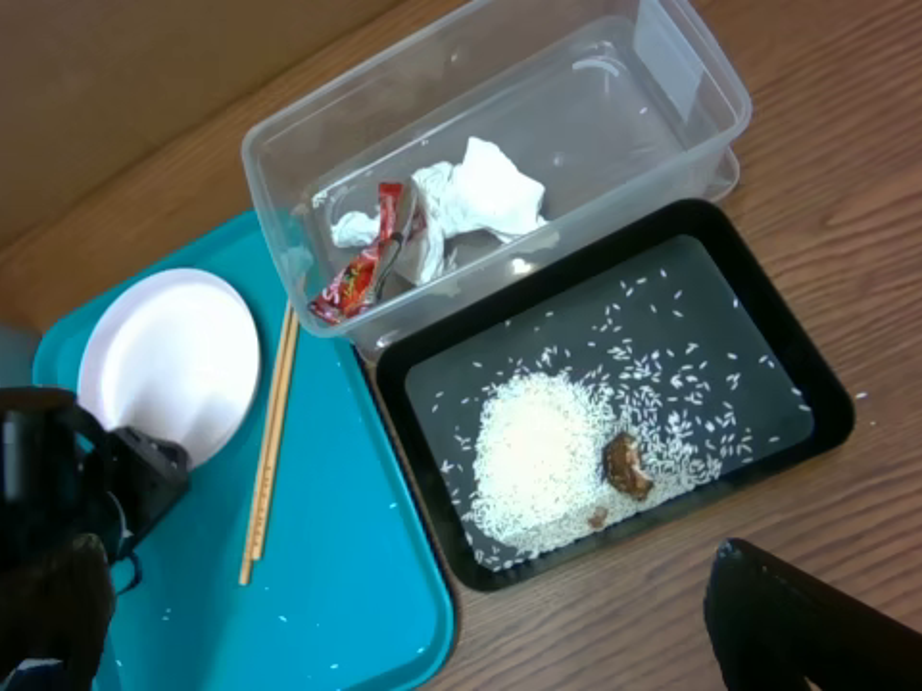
How far is the chopstick seen at (x=271, y=438) beyond where the jaws currently end, along the gripper axis?
Answer: 14.3 inches
Relative to the hand, does the chopstick seen at (x=271, y=438) fall on the left or right?
Answer: Left
